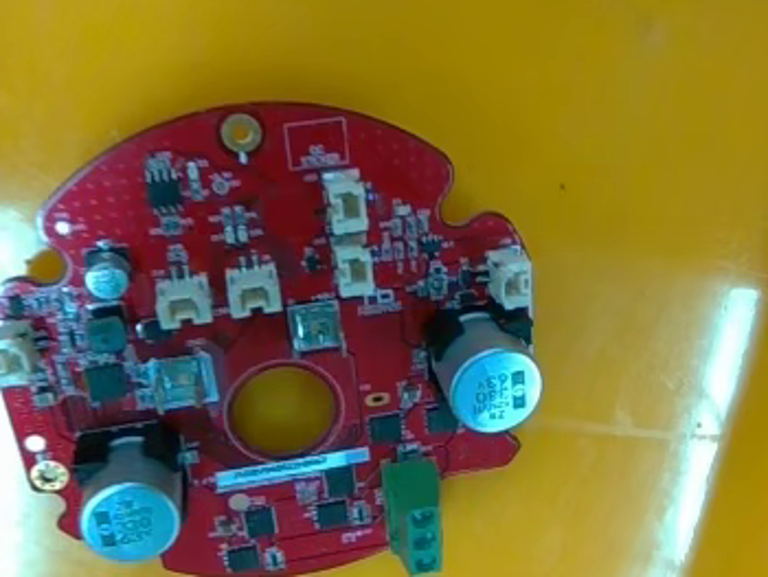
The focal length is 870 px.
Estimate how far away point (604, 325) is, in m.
0.17
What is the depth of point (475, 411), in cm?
14.2
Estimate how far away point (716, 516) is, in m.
0.18
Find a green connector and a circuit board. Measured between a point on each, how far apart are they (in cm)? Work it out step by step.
Green connector: pixel (411, 499), depth ≈ 15.6 cm
Circuit board: pixel (185, 264), depth ≈ 13.8 cm
Gap in the image plane ≈ 5.5 cm
Depth gap = 15.6 - 13.8 = 1.8 cm
Straight-line distance = √(gap in the image plane² + depth gap²) = √(5.5² + 1.8²) = 5.8 cm
